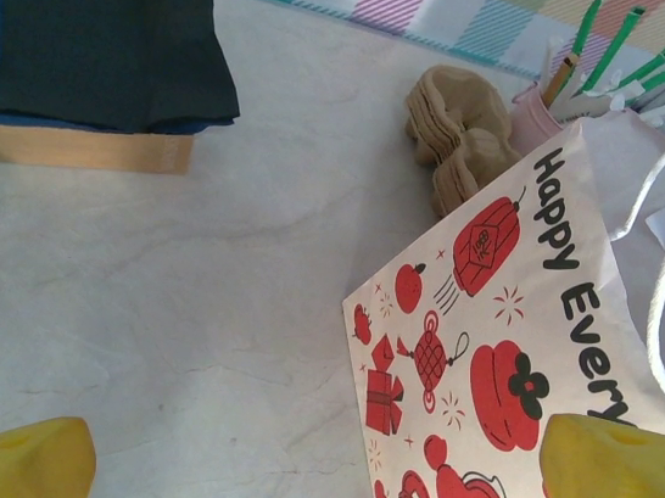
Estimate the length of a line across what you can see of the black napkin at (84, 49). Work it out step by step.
Physical size ≈ 18.2 cm
Opposite edges: (1, 49), (221, 49)
Size in pixels = 221 - 1 = 220 px
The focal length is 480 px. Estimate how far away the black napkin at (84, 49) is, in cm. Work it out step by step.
Depth = focal length · physical size / size in pixels = 480 · 18.2 / 220 = 39.7 cm
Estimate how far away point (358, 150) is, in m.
0.552
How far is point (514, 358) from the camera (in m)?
0.242
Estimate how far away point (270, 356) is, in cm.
40.6
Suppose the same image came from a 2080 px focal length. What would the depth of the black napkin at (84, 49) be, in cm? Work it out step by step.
Depth = focal length · physical size / size in pixels = 2080 · 18.2 / 220 = 172.1 cm
